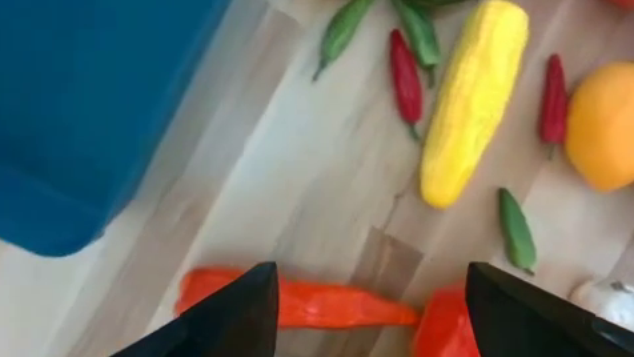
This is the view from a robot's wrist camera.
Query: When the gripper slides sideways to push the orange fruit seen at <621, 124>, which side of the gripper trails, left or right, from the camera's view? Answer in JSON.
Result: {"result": "left"}
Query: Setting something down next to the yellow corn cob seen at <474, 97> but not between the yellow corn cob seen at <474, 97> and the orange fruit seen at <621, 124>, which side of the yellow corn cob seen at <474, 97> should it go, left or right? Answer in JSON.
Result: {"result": "left"}
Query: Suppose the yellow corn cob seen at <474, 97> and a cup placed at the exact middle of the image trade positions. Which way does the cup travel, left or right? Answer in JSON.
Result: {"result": "right"}
